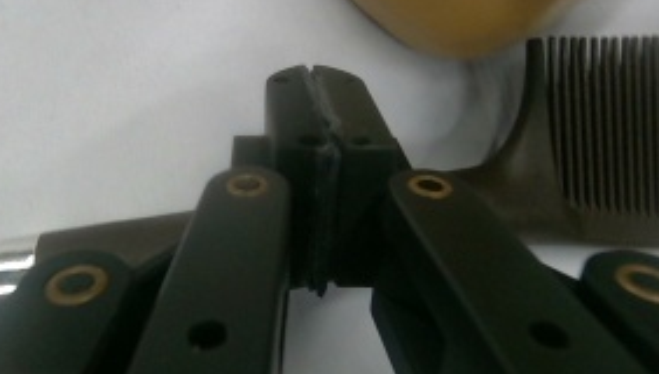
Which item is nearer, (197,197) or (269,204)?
(269,204)

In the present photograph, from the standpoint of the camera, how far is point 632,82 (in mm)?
124

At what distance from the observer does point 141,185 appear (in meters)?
0.106

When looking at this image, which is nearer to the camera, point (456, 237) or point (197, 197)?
point (456, 237)

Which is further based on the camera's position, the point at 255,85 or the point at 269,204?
the point at 255,85

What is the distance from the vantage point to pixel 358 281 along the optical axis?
91 mm

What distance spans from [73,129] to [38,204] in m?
0.017

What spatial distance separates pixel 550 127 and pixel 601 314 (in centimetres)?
6.3

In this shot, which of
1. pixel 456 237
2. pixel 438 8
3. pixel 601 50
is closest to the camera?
pixel 456 237

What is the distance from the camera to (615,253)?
0.073 m

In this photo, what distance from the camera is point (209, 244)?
0.217 ft

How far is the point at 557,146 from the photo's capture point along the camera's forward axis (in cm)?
11.9

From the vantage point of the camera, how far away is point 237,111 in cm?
11.3

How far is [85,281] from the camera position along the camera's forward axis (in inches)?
2.44

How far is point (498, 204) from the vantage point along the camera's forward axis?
0.375ft

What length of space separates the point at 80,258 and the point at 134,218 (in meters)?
0.040

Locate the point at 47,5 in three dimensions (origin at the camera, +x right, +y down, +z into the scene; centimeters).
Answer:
(-6.3, -4.0, 10.5)

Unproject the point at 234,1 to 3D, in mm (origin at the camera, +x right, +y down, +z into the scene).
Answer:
(-22, -44, 116)

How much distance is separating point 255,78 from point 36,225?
2.23 inches

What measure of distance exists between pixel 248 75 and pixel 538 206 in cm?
7.0

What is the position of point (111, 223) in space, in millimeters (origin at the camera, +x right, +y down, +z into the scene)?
(-46, 8, 102)

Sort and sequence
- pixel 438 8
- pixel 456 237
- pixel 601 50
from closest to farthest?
pixel 456 237 < pixel 438 8 < pixel 601 50
